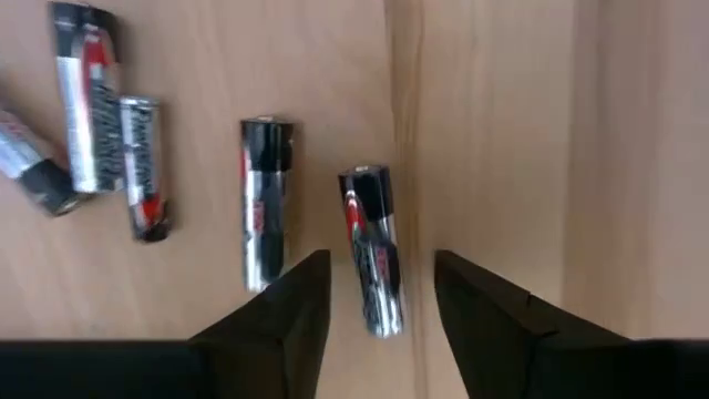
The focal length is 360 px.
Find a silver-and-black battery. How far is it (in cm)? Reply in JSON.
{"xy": [267, 132], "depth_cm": 9.2}
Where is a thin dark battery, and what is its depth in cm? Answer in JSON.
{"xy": [28, 165], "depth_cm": 10.2}
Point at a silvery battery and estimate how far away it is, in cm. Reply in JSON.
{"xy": [84, 26], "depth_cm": 9.0}
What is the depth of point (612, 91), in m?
0.091
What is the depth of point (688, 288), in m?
0.104
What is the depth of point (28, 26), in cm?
10.1
